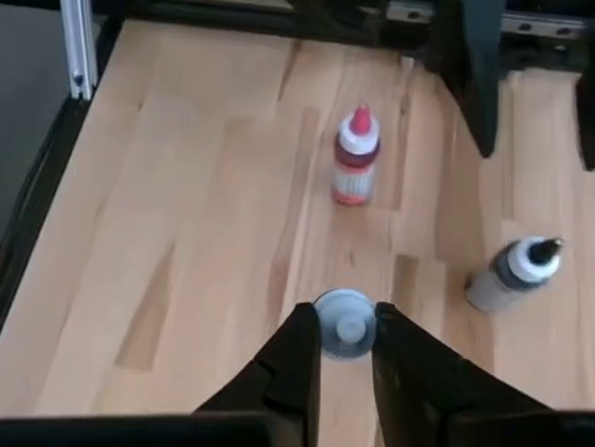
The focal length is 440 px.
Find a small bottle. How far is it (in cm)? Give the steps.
Pixel: (523, 266)
Edges: (504, 250), (528, 292)
Size in the image = sqrt((528 - 504)**2 + (292 - 250)**2) = 48 px
Physical size ~ 3.2 cm
Distance = focal length * physical size / size in the image = 440 * 3.2 / 48 = 29.3 cm
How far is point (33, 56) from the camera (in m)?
1.54
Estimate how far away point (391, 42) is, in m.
0.45
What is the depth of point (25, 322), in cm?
36.4
